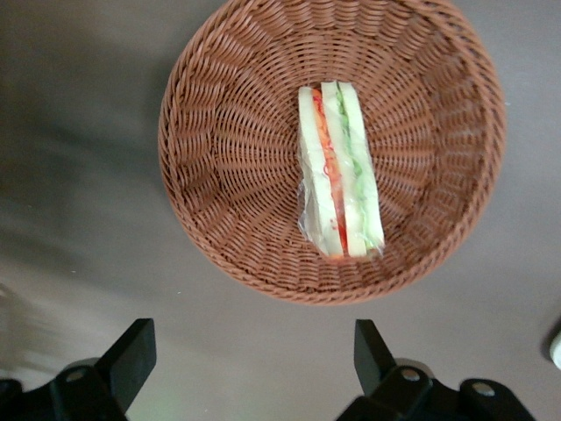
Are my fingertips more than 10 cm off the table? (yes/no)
Yes.
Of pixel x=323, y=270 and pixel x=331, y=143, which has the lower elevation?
pixel x=323, y=270
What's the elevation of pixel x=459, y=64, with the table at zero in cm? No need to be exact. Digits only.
5
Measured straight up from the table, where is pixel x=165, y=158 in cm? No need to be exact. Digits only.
5
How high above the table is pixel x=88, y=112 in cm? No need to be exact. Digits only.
0
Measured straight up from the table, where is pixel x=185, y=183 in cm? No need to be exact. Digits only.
4
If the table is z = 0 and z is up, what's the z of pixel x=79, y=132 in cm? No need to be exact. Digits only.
0
